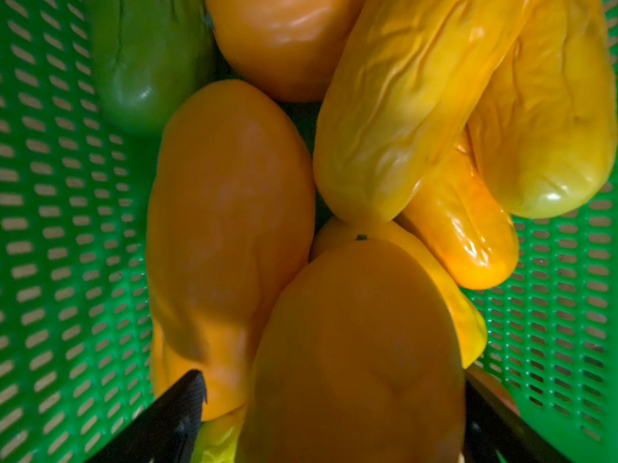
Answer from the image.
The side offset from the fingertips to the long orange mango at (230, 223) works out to 33 millimetres to the left.
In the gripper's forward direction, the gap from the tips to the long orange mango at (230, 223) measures 24 millimetres.
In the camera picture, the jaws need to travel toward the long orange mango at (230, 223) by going up.
